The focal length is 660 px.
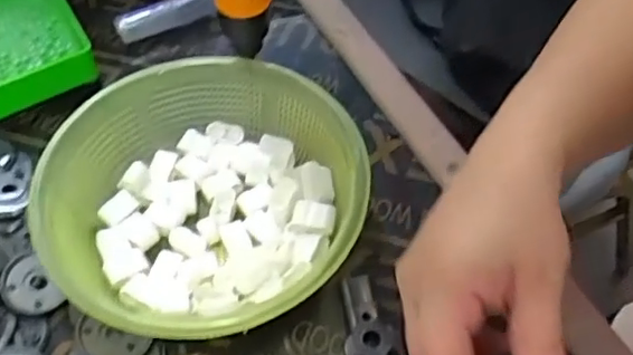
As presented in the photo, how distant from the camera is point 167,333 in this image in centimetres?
33.0

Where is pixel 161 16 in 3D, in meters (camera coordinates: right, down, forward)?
(-0.128, -0.133, 0.536)

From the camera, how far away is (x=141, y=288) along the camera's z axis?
15.28 inches

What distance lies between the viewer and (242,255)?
1.322 feet

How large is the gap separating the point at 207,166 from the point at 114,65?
15.2 cm

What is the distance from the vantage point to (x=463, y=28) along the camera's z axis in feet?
2.594

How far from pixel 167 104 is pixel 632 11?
0.940 ft

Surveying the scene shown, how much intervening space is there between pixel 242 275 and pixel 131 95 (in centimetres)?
13.9

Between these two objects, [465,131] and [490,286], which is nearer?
[490,286]

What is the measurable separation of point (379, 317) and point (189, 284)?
11.3cm

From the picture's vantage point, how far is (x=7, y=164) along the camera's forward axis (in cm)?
46.6

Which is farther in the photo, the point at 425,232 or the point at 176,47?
the point at 176,47

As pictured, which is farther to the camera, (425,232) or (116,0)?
(116,0)

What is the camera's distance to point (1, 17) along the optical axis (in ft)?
1.789

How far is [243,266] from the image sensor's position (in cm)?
39.8

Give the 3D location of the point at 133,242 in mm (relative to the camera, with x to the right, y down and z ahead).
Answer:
(-114, 41, 410)

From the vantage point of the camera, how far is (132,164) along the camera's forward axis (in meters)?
0.443

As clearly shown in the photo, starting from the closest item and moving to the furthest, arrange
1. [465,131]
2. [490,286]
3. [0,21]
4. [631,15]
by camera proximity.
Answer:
1. [490,286]
2. [631,15]
3. [0,21]
4. [465,131]

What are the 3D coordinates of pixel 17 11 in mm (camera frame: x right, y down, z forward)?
(-255, -142, 546)

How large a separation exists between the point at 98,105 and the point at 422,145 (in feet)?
0.728

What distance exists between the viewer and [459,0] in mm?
820

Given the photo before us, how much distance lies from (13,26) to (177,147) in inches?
8.36

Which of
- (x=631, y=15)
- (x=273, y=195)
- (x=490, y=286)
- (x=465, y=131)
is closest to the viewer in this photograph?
(x=490, y=286)
